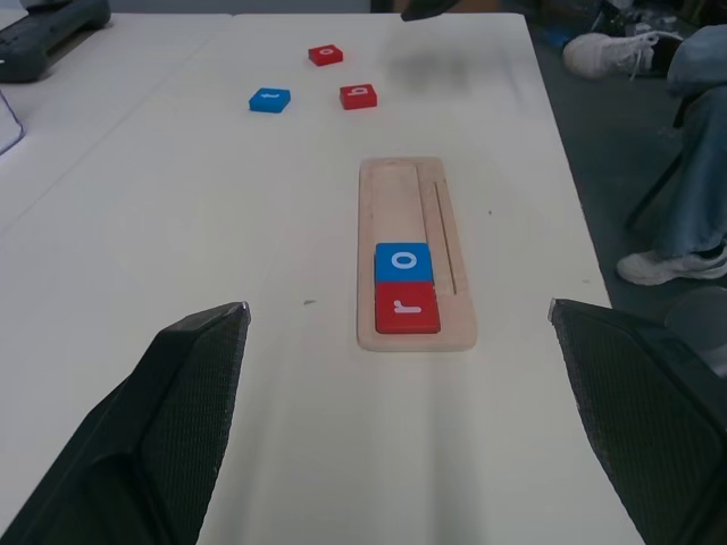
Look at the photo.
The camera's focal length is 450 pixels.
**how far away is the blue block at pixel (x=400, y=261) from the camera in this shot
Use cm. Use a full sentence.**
The blue block at pixel (x=400, y=261) has a depth from the camera of 25.3 centimetres.

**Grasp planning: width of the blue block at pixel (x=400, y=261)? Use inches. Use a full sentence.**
Side to side, the width of the blue block at pixel (x=400, y=261) is about 1.2 inches.

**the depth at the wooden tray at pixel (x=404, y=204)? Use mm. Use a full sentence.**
The wooden tray at pixel (x=404, y=204) sits 299 millimetres from the camera.

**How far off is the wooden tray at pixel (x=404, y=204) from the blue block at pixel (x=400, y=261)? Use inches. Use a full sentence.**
The estimated distance from the wooden tray at pixel (x=404, y=204) to the blue block at pixel (x=400, y=261) is 2.4 inches.

